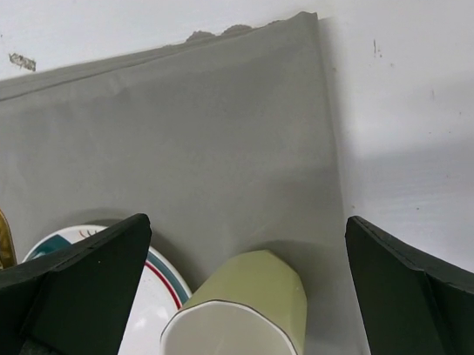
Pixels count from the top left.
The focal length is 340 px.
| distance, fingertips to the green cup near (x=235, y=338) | 0.081 m. |
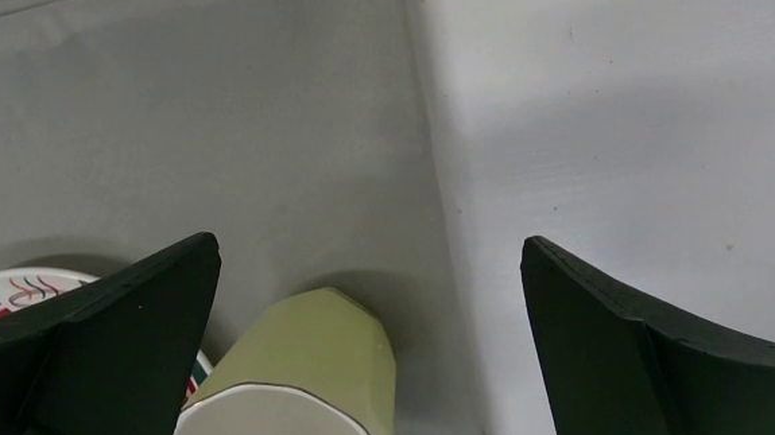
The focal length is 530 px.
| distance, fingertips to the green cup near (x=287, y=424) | 0.078 m. |
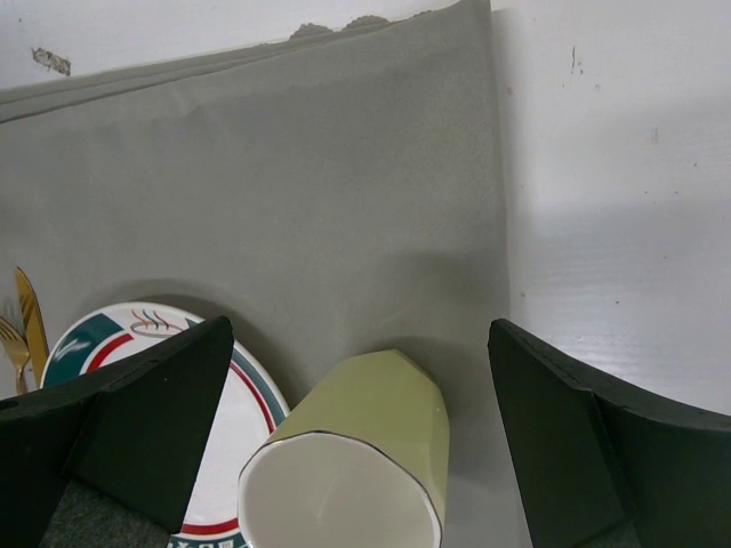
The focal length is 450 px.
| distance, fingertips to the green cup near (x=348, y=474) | 0.061 m. |
